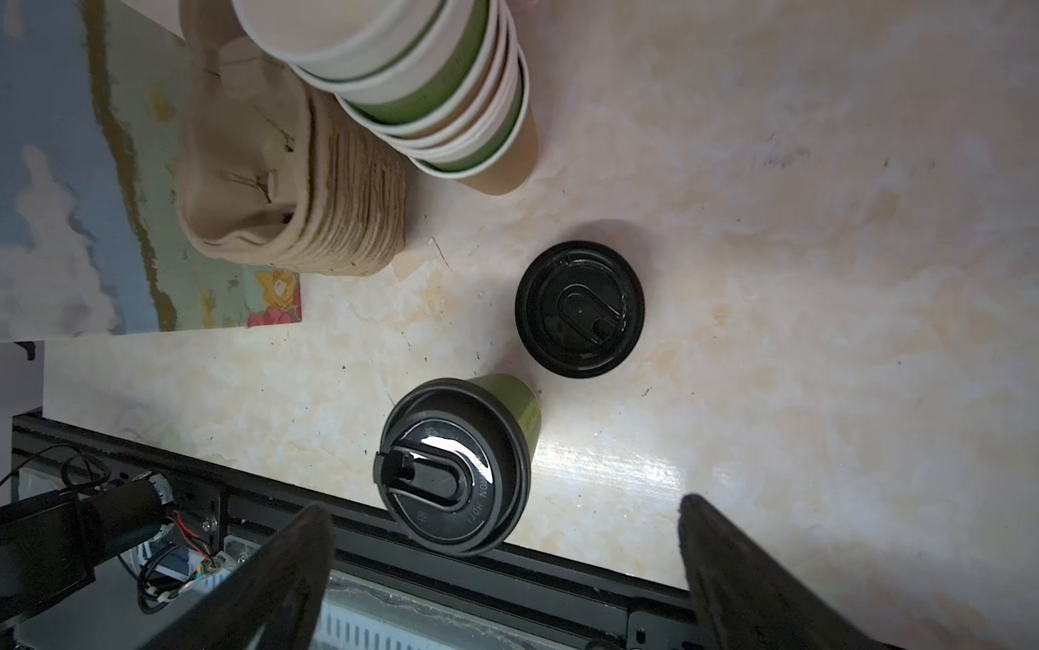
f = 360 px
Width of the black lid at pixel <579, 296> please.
9.1 cm

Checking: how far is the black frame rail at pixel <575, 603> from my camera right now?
29.3 cm

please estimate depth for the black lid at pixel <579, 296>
27.4 cm

